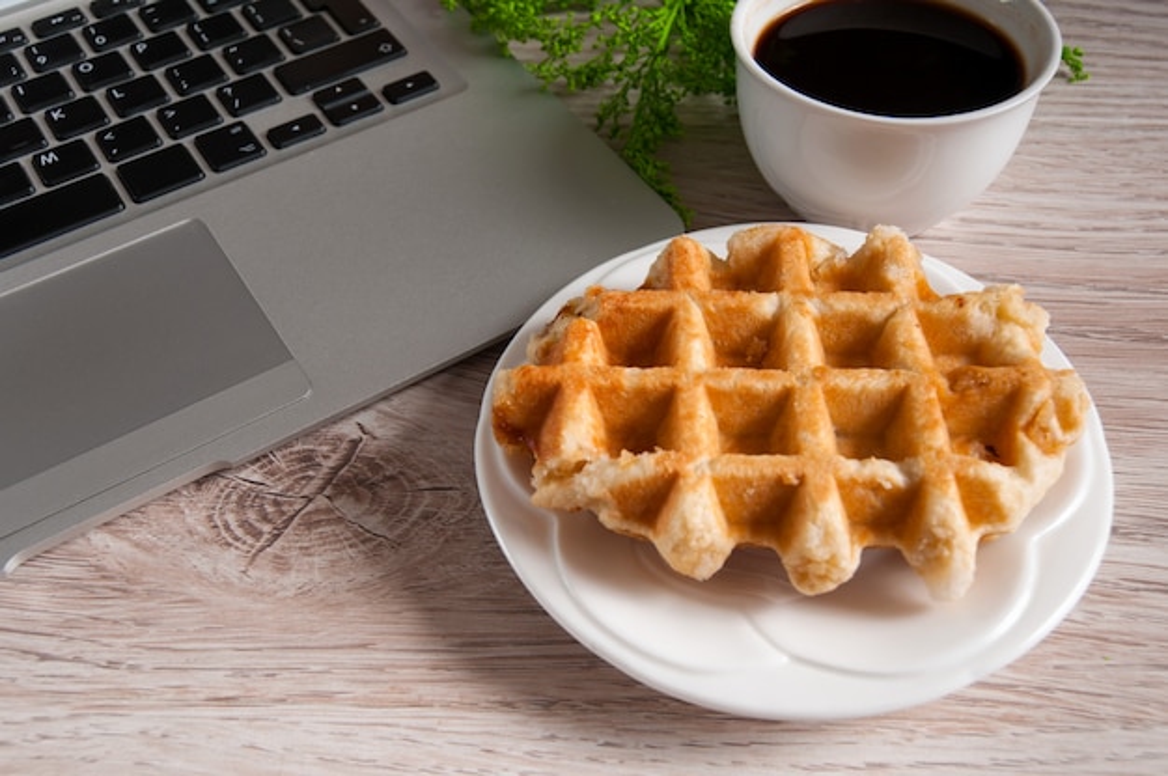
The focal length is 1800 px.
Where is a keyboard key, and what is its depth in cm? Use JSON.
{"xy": [338, 62], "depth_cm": 57.5}
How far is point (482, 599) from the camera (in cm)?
45.6
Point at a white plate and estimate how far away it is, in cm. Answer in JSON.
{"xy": [765, 610], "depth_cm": 42.4}
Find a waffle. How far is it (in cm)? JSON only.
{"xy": [795, 411], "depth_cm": 43.9}
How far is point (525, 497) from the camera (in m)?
0.445
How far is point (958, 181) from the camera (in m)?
0.503
